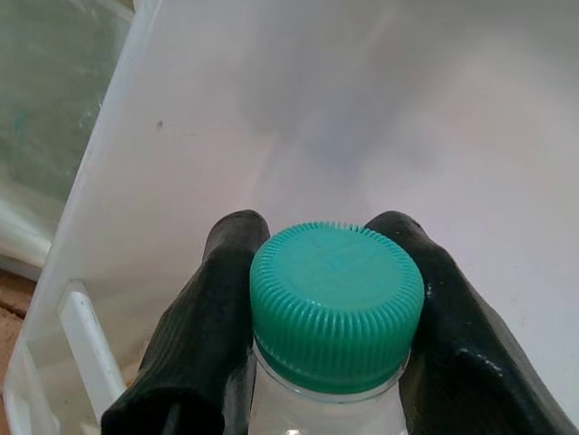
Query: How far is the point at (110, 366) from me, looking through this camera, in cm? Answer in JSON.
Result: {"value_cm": 16.5}
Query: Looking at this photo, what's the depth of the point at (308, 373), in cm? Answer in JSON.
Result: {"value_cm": 6.1}
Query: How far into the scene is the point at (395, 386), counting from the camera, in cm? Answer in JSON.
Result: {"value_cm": 6.8}
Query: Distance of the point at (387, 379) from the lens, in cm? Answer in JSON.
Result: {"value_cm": 6.4}
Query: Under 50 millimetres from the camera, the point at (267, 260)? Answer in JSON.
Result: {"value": false}
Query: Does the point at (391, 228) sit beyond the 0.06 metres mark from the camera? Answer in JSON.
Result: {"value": true}
